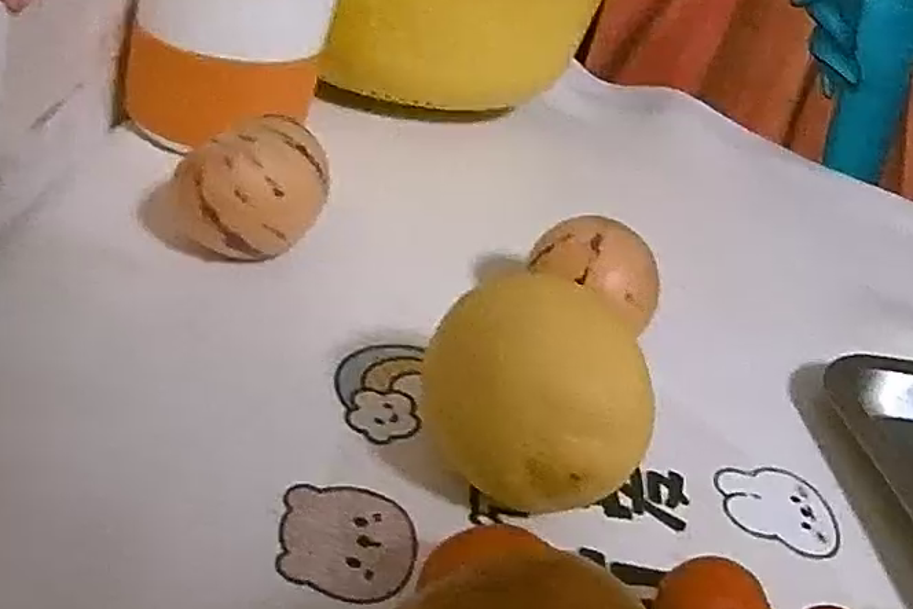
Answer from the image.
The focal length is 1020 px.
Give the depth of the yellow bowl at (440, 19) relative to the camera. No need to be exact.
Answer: 0.42 m.
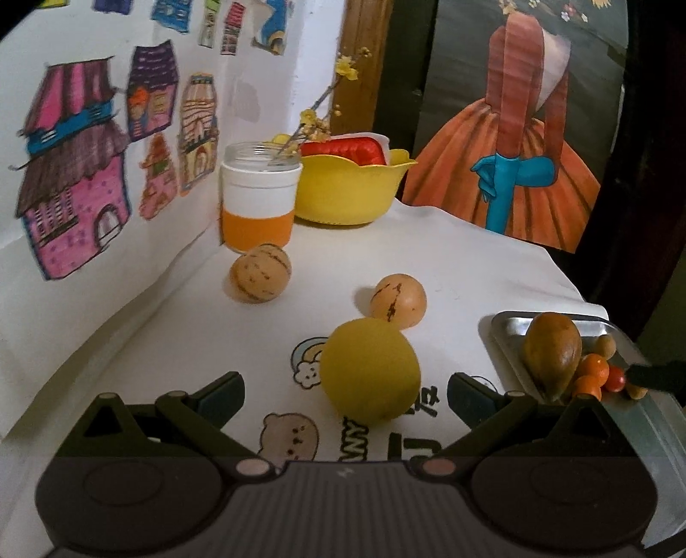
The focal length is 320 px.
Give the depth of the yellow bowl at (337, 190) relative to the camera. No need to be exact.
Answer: 0.35 m.
